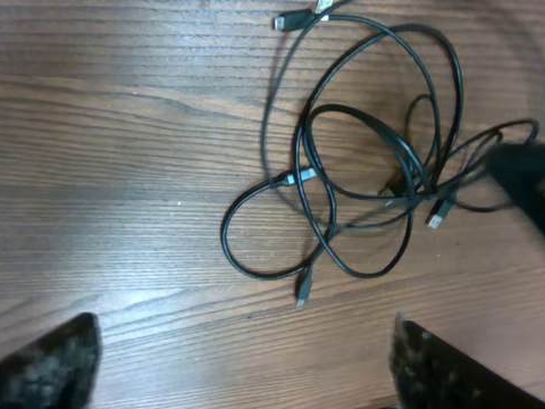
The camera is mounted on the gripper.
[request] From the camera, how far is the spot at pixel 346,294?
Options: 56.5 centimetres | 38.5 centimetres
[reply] 38.5 centimetres
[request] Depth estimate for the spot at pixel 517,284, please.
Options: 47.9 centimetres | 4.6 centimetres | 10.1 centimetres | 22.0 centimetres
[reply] 47.9 centimetres
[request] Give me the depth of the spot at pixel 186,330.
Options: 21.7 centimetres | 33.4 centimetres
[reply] 33.4 centimetres
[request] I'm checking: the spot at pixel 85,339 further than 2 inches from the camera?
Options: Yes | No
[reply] Yes
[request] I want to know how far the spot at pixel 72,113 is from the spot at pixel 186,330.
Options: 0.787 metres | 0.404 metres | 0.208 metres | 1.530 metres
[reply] 0.208 metres
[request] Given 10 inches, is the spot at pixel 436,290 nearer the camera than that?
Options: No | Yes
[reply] No
